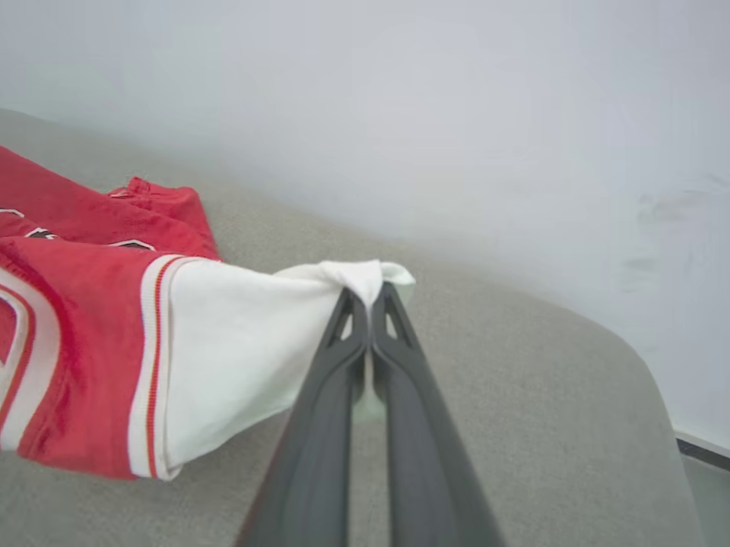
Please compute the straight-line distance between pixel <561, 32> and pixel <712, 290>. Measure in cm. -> 42.8 cm
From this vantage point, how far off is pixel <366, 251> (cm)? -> 46.0 cm
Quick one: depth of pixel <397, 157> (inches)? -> 21.9 in
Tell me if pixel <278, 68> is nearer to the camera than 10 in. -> No
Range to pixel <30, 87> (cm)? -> 70.3 cm
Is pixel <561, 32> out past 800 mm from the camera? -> No
